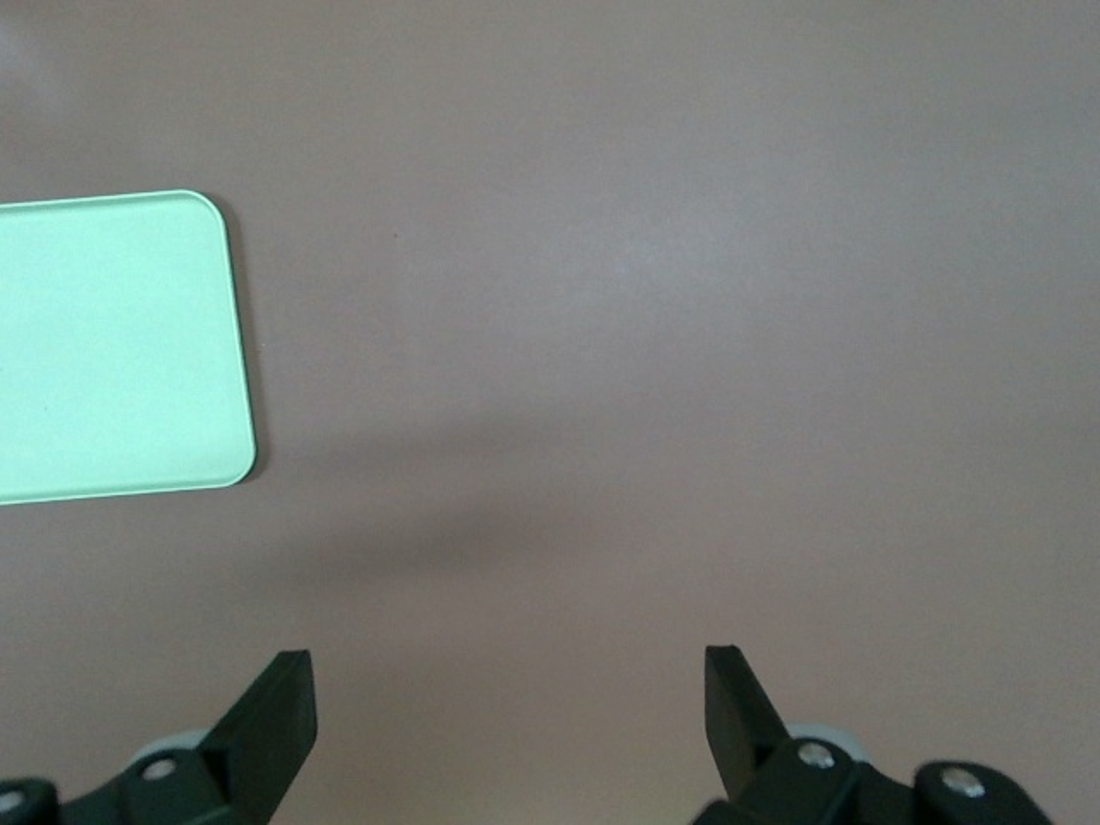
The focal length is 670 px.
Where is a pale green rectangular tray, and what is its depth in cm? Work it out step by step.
Location: (124, 391)
Endpoints: (105, 198), (128, 492)
Apparent span = √((128 - 105)² + (492 - 198)²) = 295 px
True span ≈ 26.7 cm
Distance = focal length · true span / apparent span = 670 · 26.7 / 295 = 60.6 cm
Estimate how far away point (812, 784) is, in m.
0.097
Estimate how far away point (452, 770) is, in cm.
65.4
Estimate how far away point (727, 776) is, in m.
0.127
